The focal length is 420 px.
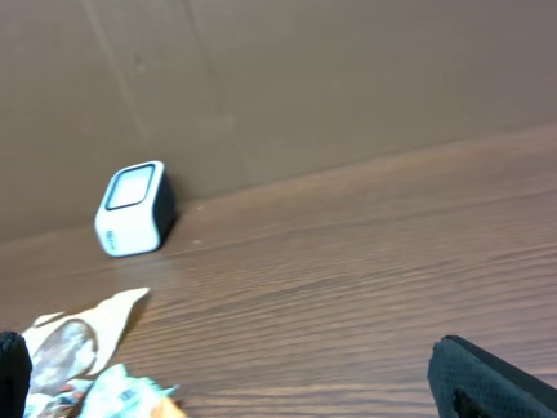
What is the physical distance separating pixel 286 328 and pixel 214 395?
0.083 meters

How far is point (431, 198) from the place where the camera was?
1.597 feet

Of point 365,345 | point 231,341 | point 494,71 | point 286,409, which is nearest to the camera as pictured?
point 286,409

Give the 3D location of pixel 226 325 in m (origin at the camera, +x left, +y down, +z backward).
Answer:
(0.050, 0.109, -0.390)

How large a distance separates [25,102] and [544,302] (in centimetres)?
72.4

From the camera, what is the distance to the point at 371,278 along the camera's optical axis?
1.299 feet

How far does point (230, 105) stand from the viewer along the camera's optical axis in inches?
24.00

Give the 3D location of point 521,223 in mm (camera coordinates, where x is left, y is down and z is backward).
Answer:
(-220, 13, -406)

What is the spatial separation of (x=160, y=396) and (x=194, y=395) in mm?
35

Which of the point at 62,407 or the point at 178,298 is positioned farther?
the point at 178,298

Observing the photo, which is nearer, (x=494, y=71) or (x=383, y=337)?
(x=383, y=337)

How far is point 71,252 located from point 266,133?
361 millimetres

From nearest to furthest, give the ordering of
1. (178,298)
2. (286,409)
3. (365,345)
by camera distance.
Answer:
(286,409) → (365,345) → (178,298)

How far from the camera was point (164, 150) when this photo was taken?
0.657 meters

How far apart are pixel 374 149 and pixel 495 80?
170 mm

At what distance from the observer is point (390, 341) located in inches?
12.84

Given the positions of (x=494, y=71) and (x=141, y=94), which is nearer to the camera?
(x=494, y=71)

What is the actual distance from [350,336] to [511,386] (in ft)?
0.911

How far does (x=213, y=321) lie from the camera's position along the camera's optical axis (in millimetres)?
400

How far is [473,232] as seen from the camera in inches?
16.28

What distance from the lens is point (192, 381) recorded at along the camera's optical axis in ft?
1.120

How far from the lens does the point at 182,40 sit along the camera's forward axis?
568 millimetres

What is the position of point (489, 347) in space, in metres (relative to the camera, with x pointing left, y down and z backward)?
(-0.142, 0.094, -0.301)
